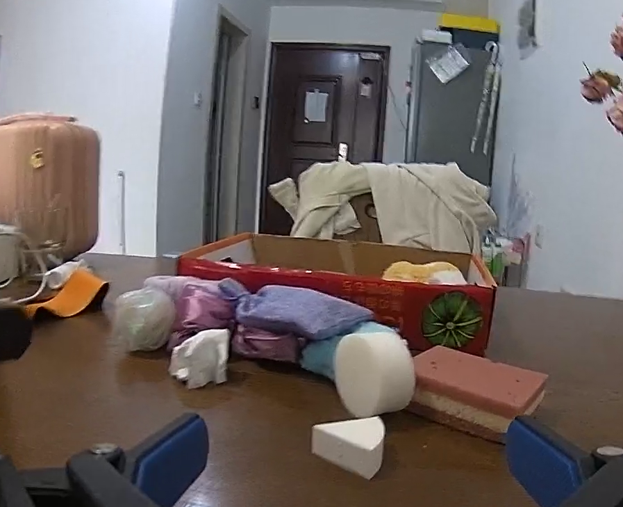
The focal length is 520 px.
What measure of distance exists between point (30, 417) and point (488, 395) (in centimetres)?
32.0

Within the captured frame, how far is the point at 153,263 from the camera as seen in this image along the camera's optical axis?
2.813ft

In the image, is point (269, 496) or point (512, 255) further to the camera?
point (512, 255)

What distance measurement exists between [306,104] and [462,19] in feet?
6.853

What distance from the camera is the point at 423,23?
4.561 metres

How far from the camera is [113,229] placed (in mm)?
3054

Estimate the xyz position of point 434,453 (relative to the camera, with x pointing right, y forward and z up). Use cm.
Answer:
(7.7, 30.4, -12.6)

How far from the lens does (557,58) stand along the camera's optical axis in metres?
1.760

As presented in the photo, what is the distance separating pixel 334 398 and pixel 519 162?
228.3cm

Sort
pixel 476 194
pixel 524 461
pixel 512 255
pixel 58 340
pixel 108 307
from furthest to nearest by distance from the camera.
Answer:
pixel 512 255, pixel 476 194, pixel 108 307, pixel 58 340, pixel 524 461

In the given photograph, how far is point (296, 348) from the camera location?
425mm

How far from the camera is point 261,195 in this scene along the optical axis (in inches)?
201.16

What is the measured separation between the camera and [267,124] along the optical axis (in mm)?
5003

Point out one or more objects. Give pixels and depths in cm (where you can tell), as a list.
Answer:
- glossy brown table (600,354): 49.4 cm
- red cardboard box (360,295)

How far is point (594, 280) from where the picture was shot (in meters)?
1.318

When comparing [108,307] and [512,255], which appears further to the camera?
[512,255]

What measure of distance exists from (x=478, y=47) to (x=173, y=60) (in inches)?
74.73

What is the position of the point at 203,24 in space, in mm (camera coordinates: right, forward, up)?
(-772, 3313, 1597)
